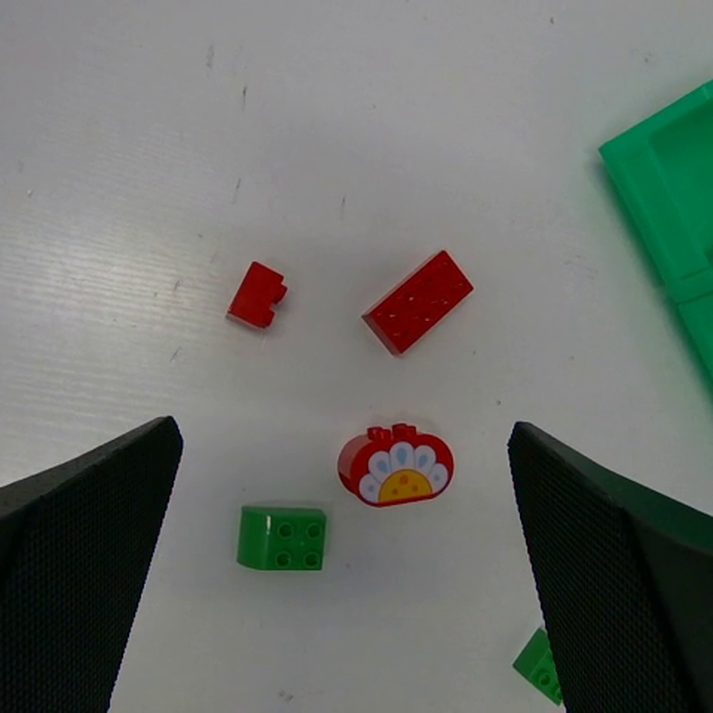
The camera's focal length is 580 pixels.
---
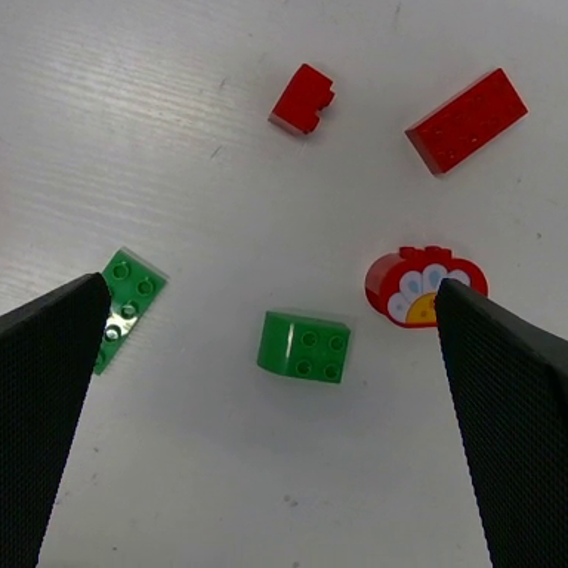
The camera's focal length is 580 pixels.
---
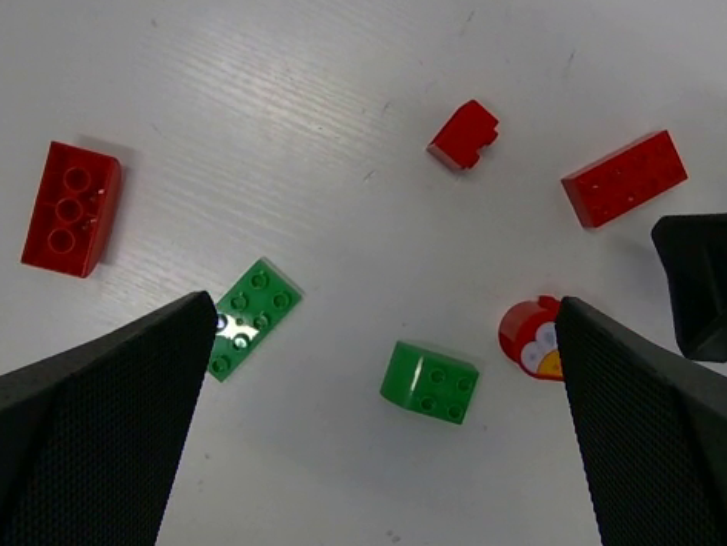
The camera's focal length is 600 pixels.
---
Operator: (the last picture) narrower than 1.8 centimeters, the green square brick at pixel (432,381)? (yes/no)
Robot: No
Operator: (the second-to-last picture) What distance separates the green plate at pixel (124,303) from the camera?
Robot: 32.2 centimeters
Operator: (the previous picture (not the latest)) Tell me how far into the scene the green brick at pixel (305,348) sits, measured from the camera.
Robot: 32.3 centimeters
